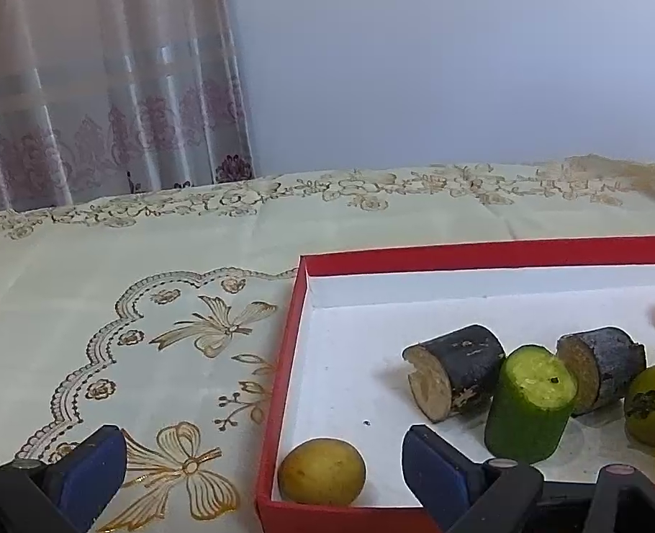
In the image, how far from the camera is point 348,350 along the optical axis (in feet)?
0.943

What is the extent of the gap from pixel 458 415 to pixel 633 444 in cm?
8.5

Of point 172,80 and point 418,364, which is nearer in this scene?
point 418,364

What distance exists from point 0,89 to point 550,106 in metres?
1.100

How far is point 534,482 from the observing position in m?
0.089

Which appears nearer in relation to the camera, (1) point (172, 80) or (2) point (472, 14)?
(2) point (472, 14)

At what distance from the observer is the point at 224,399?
0.854 ft

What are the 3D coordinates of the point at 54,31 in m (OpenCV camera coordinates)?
(-0.477, -0.436, 0.816)

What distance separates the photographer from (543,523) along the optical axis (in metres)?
0.086

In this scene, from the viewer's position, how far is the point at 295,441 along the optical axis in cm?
22.8

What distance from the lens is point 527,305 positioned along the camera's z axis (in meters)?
0.311

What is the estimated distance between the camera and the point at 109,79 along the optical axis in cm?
99.7

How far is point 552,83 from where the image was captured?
1.056m

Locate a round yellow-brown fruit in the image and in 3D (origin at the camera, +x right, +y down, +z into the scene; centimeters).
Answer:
(322, 471), at (-0.1, 7.1, 17.8)

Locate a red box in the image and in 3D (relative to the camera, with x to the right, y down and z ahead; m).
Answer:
[281,374], at (-0.019, 0.046, 0.225)

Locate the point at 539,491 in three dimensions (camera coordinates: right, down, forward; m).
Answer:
(0.040, 0.040, 0.087)

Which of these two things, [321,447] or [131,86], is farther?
[131,86]

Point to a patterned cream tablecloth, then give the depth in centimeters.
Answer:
(19,330), 33.4 centimeters

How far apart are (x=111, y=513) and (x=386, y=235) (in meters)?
0.299

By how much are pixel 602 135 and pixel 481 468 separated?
1177mm
